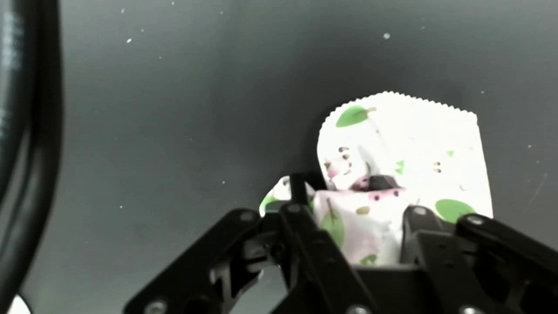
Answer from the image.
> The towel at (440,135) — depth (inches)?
About 5.9 inches.
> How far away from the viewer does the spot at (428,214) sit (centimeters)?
About 12.4 centimeters.
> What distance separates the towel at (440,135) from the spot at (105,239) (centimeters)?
About 20.2 centimeters.
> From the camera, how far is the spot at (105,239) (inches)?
About 7.9 inches.
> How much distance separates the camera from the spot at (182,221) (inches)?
About 7.6 inches.
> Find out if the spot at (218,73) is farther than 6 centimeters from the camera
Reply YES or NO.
YES.
